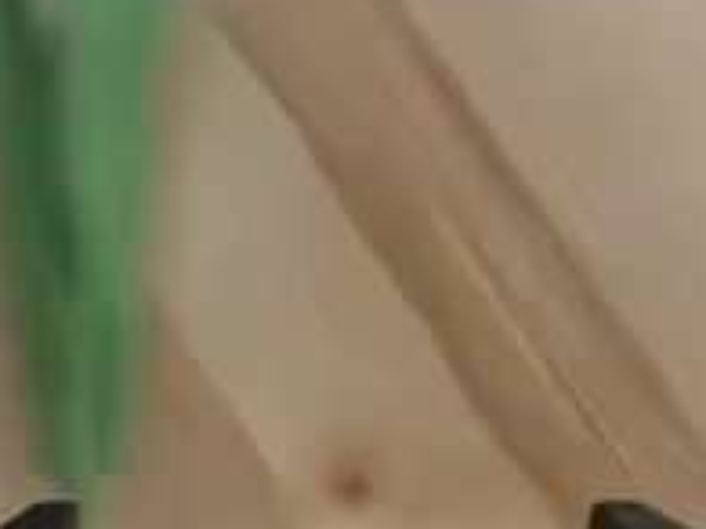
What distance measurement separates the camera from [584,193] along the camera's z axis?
0.182 meters

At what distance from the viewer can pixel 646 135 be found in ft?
0.598

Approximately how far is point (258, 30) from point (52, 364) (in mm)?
60

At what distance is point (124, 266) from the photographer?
18.0cm

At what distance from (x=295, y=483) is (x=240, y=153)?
5.2 cm

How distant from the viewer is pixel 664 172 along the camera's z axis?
183 mm

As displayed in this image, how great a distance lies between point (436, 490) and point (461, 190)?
4.7 centimetres

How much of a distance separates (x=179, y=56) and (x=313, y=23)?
0.021 metres

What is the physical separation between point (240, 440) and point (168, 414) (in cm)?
1.2

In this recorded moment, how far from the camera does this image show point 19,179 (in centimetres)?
17.8

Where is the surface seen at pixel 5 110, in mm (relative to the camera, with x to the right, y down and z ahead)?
(-53, -23, 178)

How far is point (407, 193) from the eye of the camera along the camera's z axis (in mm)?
182

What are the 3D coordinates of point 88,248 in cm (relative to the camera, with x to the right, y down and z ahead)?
(-4.0, -0.2, 17.6)

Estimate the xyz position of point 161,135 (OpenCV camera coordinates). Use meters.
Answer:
(-0.030, -0.020, 0.180)

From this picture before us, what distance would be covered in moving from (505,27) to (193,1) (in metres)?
0.047

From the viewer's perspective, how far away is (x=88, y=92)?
17.5 cm

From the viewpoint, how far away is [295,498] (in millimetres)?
184

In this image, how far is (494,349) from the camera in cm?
18.3
